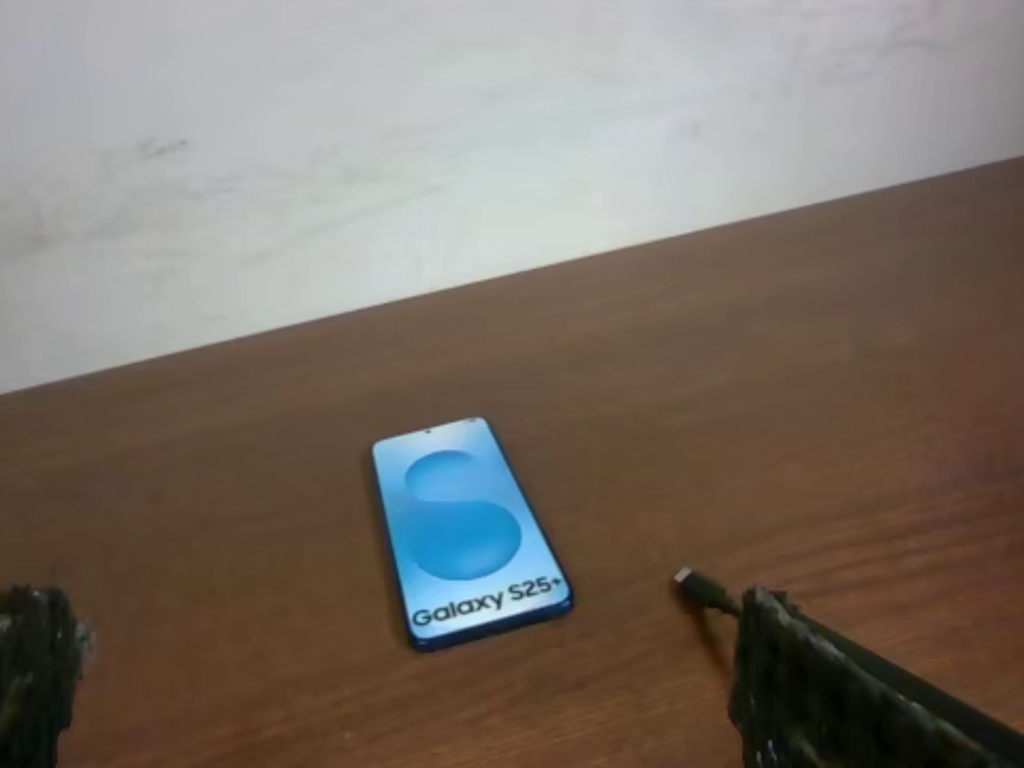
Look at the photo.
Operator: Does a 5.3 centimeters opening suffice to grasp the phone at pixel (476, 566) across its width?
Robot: Nope
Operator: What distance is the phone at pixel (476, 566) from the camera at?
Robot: 32.6 centimeters
